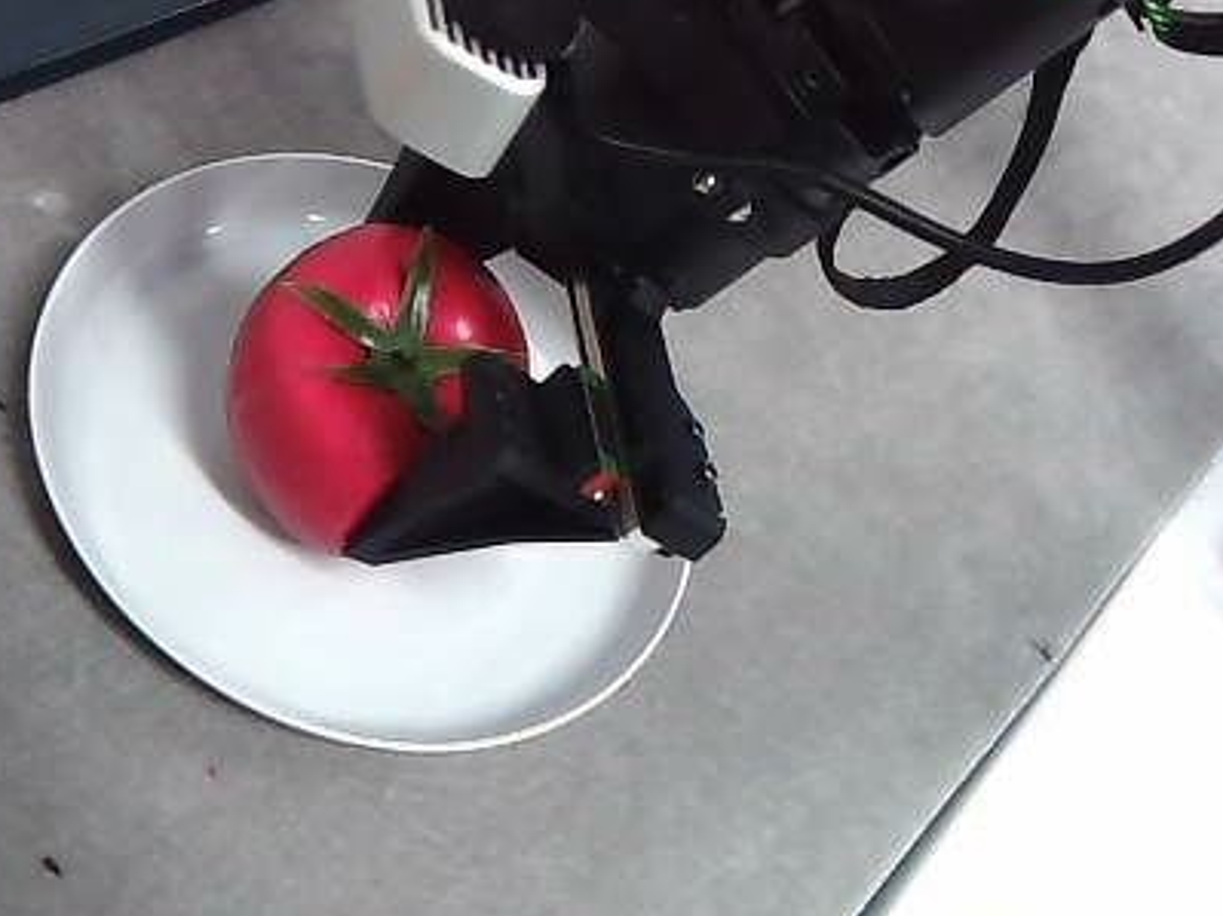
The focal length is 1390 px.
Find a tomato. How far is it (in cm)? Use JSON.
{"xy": [350, 353], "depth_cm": 33.6}
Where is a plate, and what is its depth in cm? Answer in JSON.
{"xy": [473, 651], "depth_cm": 37.9}
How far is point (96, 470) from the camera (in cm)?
35.6
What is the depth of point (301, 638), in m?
0.360
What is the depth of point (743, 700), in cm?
41.1
